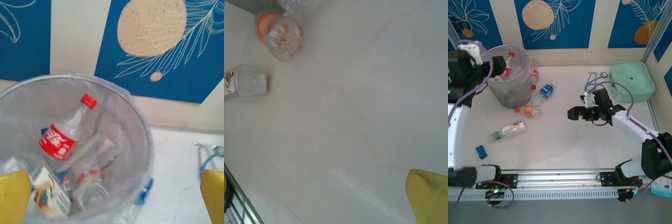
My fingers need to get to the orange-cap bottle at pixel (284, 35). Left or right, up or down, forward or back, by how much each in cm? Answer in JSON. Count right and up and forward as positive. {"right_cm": -4.6, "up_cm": 5.2, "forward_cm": 22.3}
